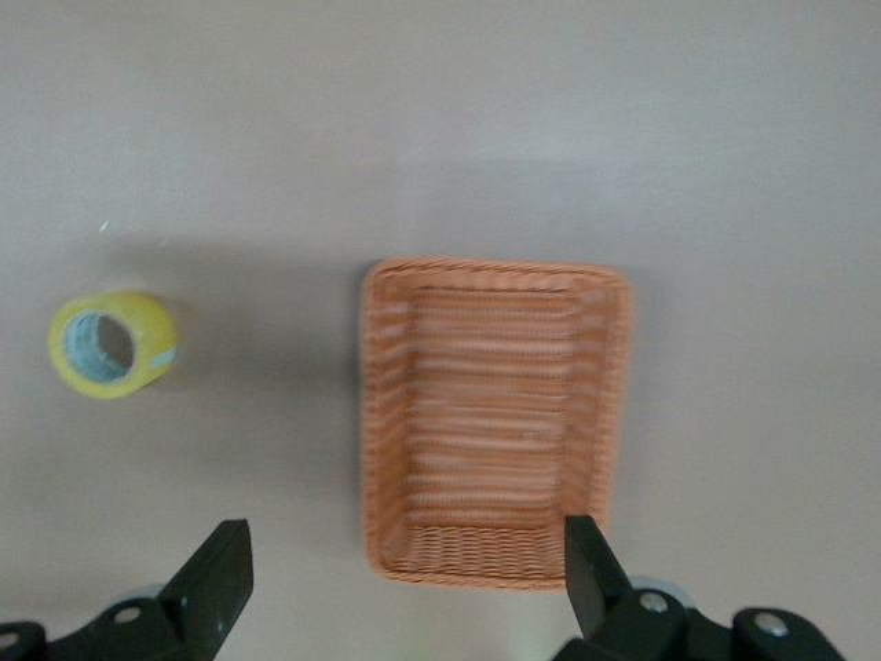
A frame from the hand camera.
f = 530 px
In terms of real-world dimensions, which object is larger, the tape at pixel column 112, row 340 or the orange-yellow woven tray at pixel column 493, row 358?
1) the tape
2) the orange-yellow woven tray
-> 2
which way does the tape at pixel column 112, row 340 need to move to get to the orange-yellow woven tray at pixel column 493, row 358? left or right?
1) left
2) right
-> 2
